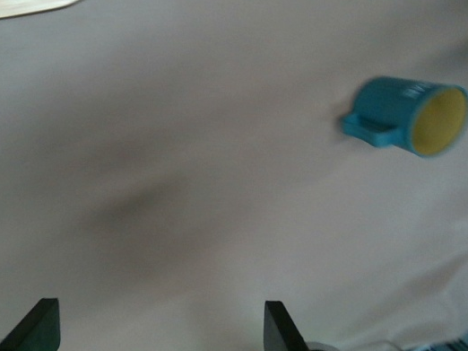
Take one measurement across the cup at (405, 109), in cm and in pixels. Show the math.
Actual span: about 7.5 cm
Edge pixels: (398, 146), (412, 80)
Span in pixels = sqrt((412 - 398)^2 + (146 - 80)^2) = 67 px
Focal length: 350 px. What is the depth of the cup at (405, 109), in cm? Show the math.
Depth = focal length * actual span / span in pixels = 350 * 7.5 / 67 = 39.2 cm
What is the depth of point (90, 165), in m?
0.376
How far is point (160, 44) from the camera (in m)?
0.349
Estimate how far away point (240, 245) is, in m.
0.478
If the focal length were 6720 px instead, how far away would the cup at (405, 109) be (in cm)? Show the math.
Depth = focal length * actual span / span in pixels = 6720 * 7.5 / 67 = 752.2 cm
